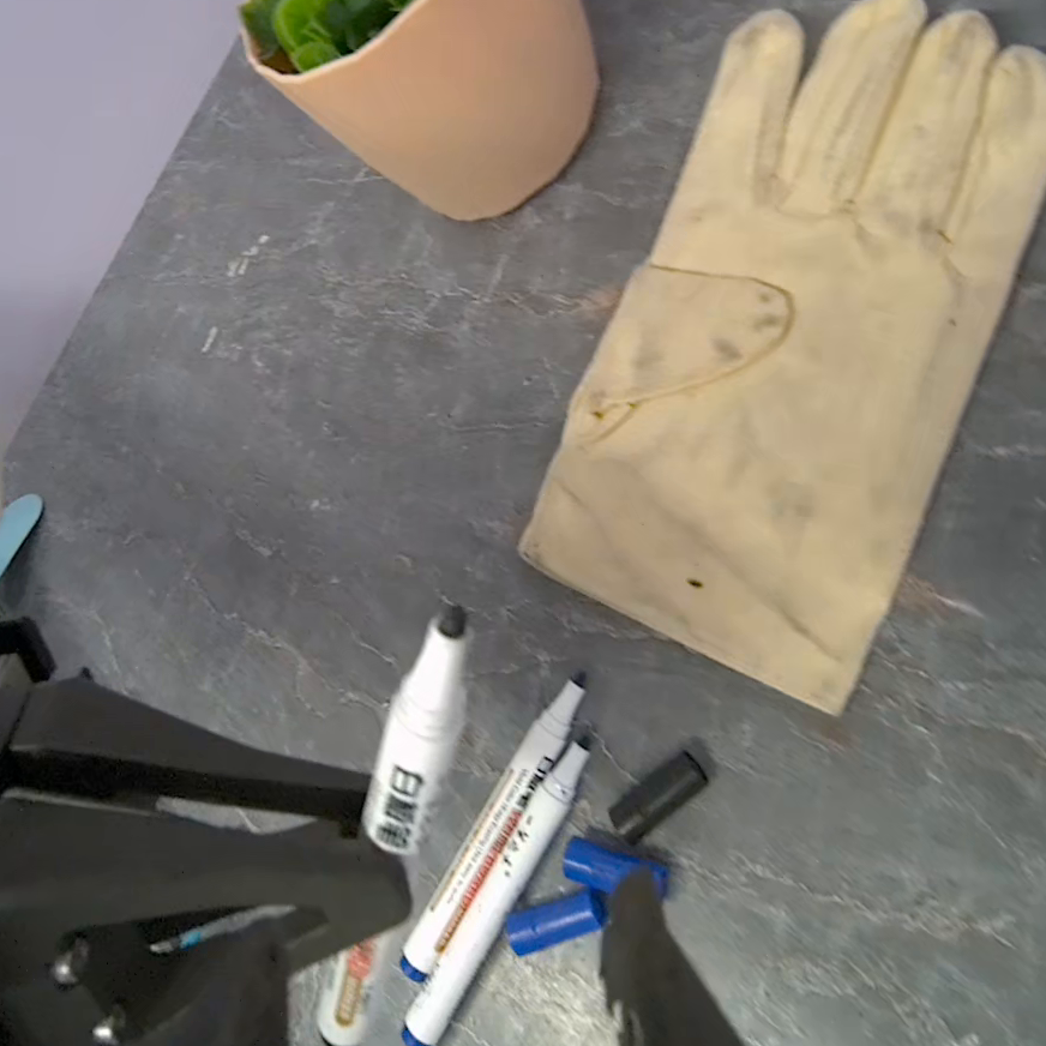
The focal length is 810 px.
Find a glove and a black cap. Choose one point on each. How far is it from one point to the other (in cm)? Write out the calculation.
Glove: at (769, 401), depth ≈ 29.9 cm
Black cap: at (649, 801), depth ≈ 27.4 cm
Offset across the image ≈ 13.9 cm
Depth offset = 29.9 - 27.4 = 2.5 cm
Total distance = √(offset across the image² + depth offset²) = √(13.9² + 2.5²) = 14.1 cm
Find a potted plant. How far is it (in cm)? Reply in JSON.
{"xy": [418, 26], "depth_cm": 29.5}
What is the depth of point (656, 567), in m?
0.303
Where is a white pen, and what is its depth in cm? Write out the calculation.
Position in the image: (546, 741)
Edge pixels: (406, 975), (584, 674)
Size in pixels = √((584 - 406)² + (975 - 674)²) = 350 px
Real size ≈ 12.5 cm
Distance from the camera = focal length × real size / size in pixels = 810 × 12.5 / 350 = 28.9 cm
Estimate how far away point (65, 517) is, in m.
0.547
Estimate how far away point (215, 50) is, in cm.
64.1
